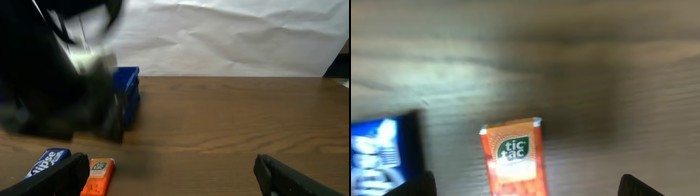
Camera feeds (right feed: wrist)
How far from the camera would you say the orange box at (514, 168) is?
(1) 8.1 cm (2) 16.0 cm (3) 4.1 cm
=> 2
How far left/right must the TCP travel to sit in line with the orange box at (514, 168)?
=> left by 0.8 cm
